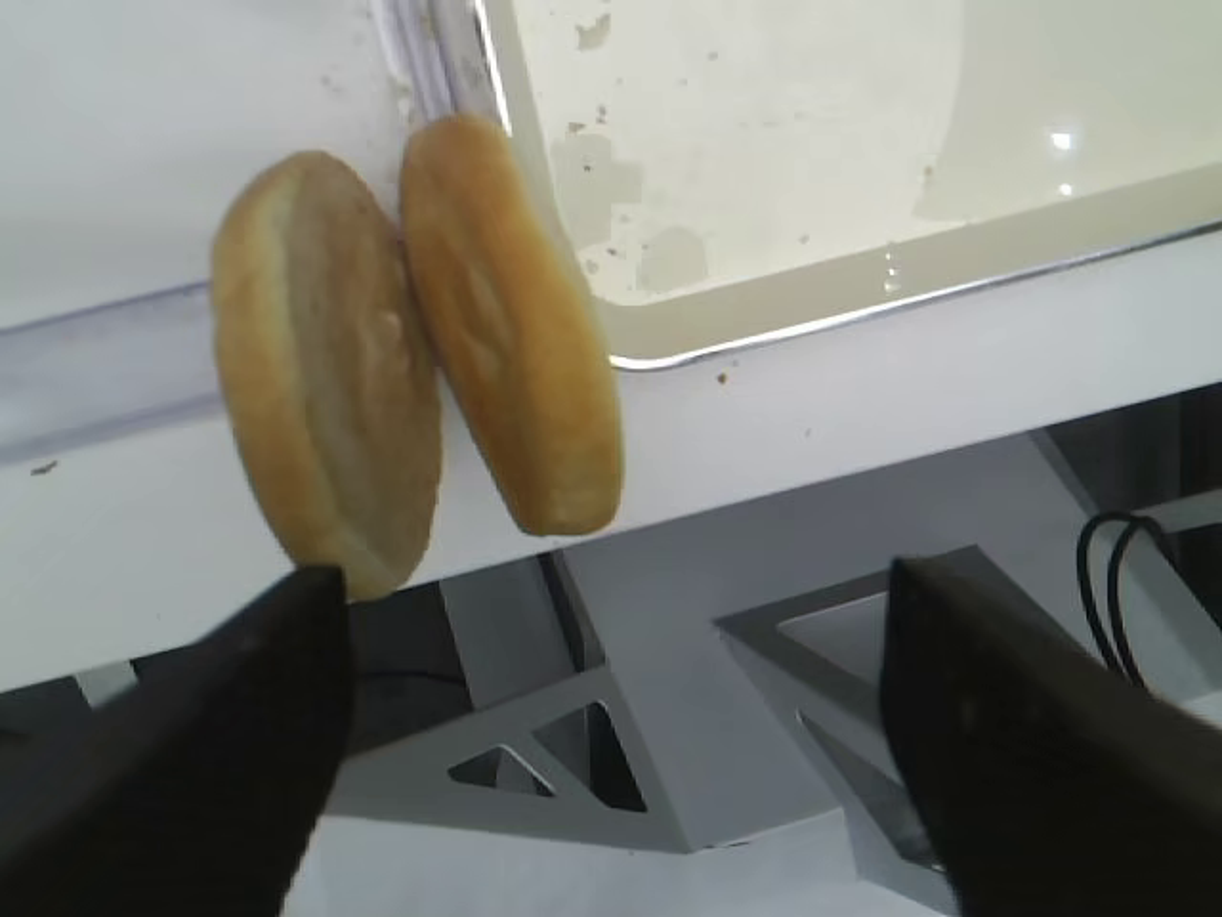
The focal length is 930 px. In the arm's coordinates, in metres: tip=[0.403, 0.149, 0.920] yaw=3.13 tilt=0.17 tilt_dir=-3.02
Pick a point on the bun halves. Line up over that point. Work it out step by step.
Bun halves: pixel (411, 352)
Going straight down, the gripper lands at: (566, 470)
Gap right in the picture ~ -0.028 m
Gap up in the picture ~ 0.008 m
Picture right, in the arm's axes = (cos(yaw), sin(yaw)) = (cos(3.13), sin(3.13)) = (-1.000, 0.012)
Picture up, in the arm's axes = (-sin(yaw), cos(yaw)) = (-0.012, -1.000)
Move = gap right * picture right + gap up * picture up = -0.028 * (-1.000, 0.012) + 0.008 * (-0.012, -1.000) = (0.028, -0.008) m
Goal = tip + move = (0.403, 0.149) + (0.028, -0.008) = (0.431, 0.141) m
Length of the move = sqrt(0.028**2 + (-0.008)**2) = 0.029 m
Lined up before moving (within 0.02 m)? 0.029 >= 0.02, so no
